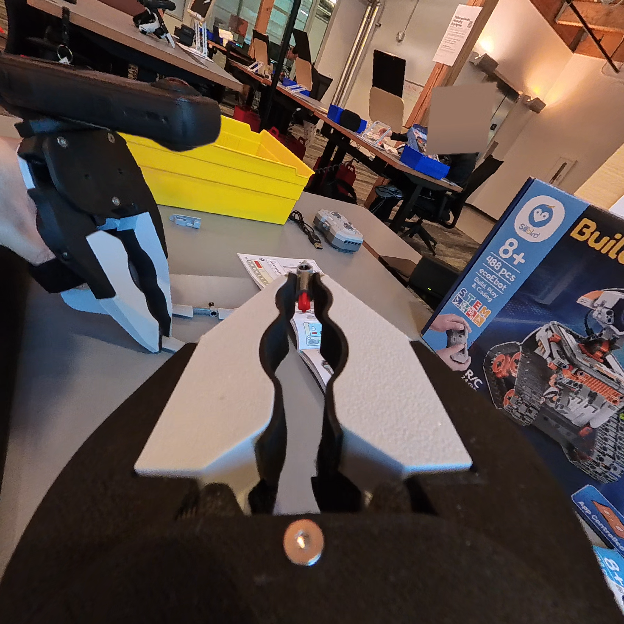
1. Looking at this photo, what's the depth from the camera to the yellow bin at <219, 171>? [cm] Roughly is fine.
47 cm.
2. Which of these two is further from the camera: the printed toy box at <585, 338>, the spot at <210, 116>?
The printed toy box at <585, 338>.
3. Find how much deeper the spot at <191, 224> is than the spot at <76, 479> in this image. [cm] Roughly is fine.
39 cm.
